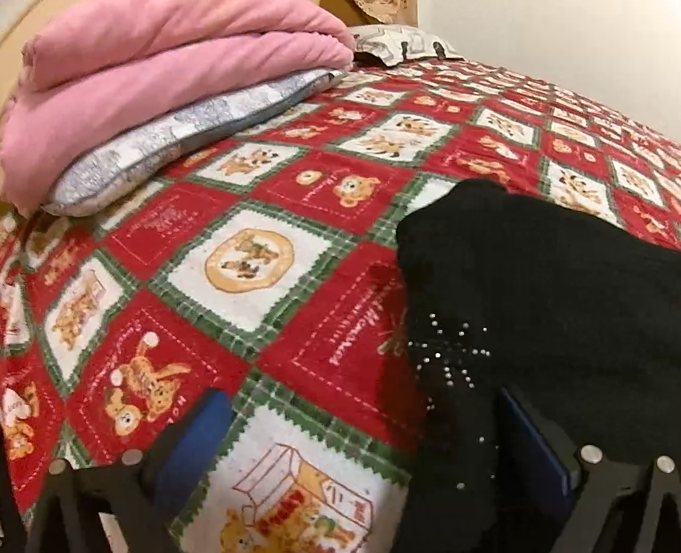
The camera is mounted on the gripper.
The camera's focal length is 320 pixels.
How far is the folded pink blanket at pixel [153, 83] from me, looking through this camera? Give it in inches. Roughly is fine. Tell me briefly.
Answer: The depth is 9 inches.
Guess how far the bed at pixel [275, 195] is from the lens. Give it in inches. Roughly is fine. Tell me briefly.
Answer: That's 8 inches.
Which has the larger depth value, the grey patterned pillow at pixel [173, 143] or the black pants at pixel [572, 317]? Tell me briefly.
Answer: The more distant is the grey patterned pillow.
What distance separates pixel [211, 294] from the camera? Give it in inches. Roughly is fine. Tell me briefly.
Answer: 6 inches, roughly.
Estimate the distance between the camera and pixel [221, 85]. Give it in inches. Roughly is fine. Tell me briefly.
Answer: It's roughly 12 inches from the lens.
Could you estimate how far pixel [387, 541] is from the camera? Give it in inches. Roughly is fine. Tell me briefly.
Answer: I'd say 3 inches.
